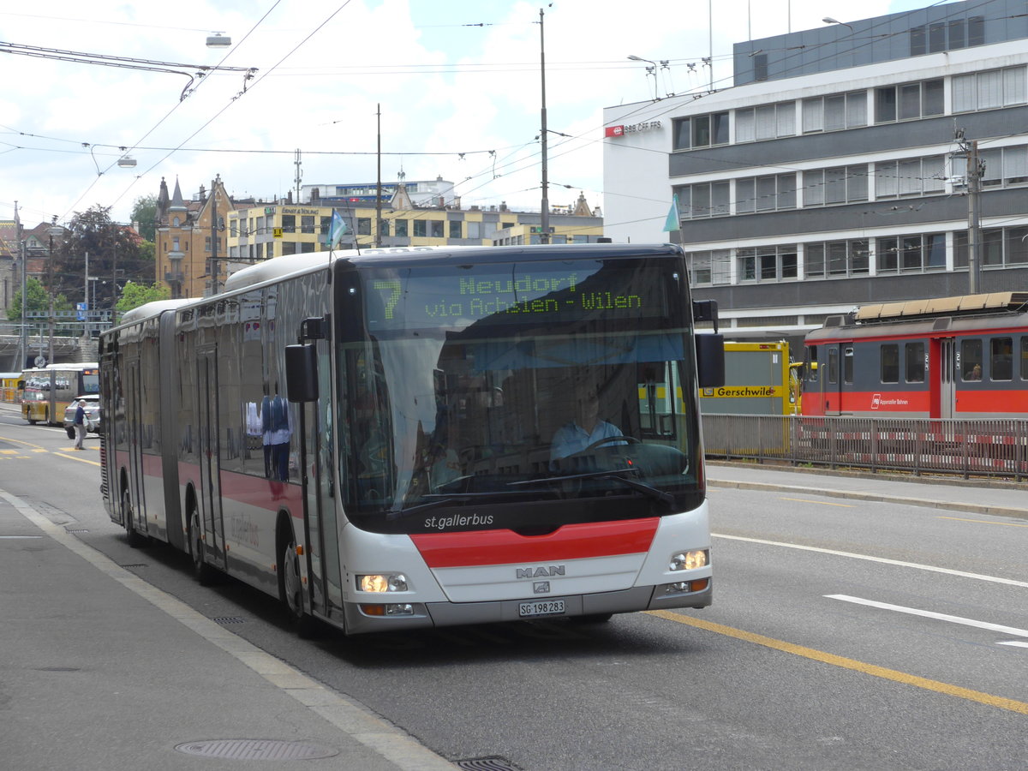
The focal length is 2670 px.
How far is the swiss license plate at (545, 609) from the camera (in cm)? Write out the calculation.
Opposite edges: (519, 610), (565, 606)
Real size: about 30.3 cm
Apparent size = sqrt((565 - 519)^2 + (610 - 606)^2) = 46 px
Distance = focal length * real size / apparent size = 2670 * 30.3 / 46 = 1758.7 cm
